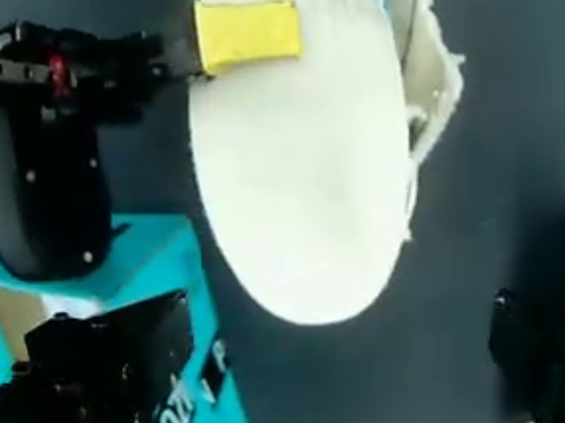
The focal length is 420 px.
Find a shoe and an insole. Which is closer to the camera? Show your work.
Shoe: pixel (431, 54), depth ≈ 24.7 cm
Insole: pixel (299, 64), depth ≈ 15.3 cm
Compare the depths: 15.3 < 24.7
Closer: insole
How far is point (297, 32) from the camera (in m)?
0.150
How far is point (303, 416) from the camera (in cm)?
42.1
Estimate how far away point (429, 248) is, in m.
0.364
